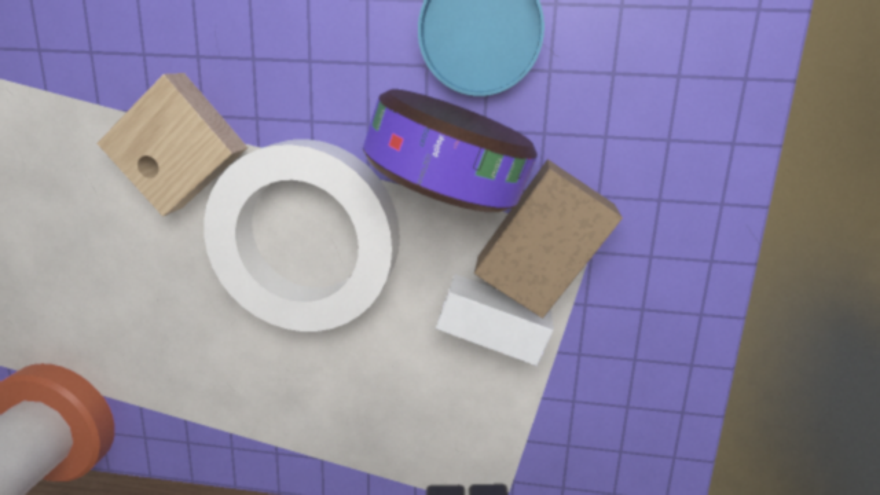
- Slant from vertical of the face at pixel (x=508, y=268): 90°
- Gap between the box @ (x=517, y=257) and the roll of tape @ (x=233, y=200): 4.9 centimeters
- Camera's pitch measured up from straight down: 20°
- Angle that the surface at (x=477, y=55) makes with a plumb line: 90°
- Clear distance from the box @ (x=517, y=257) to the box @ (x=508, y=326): 0.5 centimeters
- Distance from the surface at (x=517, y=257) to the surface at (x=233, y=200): 16.9 centimeters
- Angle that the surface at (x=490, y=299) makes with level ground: 90°
